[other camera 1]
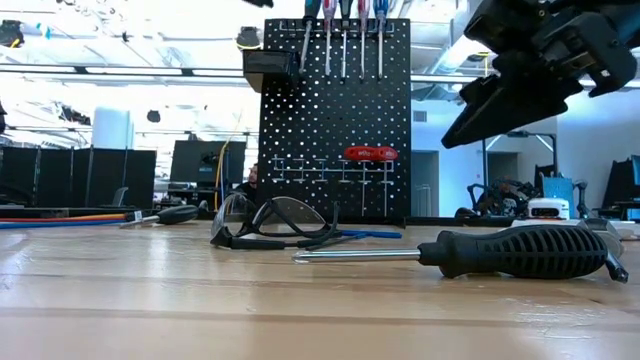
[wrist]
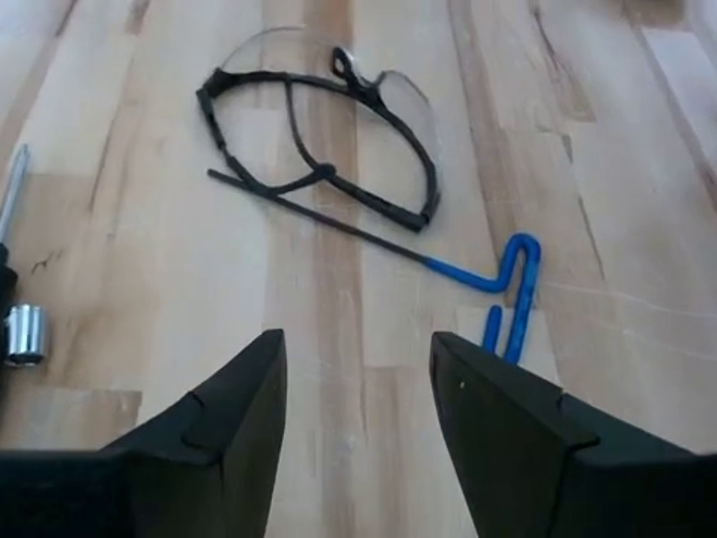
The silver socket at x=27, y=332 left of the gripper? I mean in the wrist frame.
Yes.
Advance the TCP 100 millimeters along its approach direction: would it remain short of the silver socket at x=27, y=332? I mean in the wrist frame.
No.
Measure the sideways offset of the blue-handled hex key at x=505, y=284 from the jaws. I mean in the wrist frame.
81 millimeters to the right.
